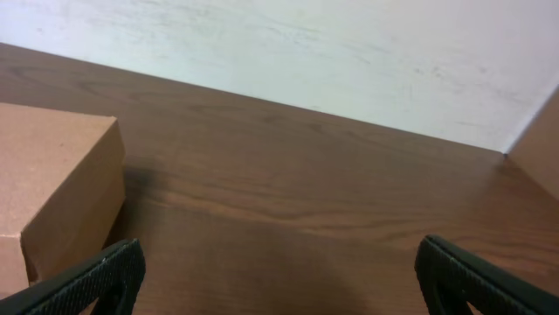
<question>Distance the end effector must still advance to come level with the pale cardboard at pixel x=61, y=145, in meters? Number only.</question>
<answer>0.111</answer>
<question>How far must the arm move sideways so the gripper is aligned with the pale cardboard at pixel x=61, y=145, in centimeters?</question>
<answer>left 15.3</answer>
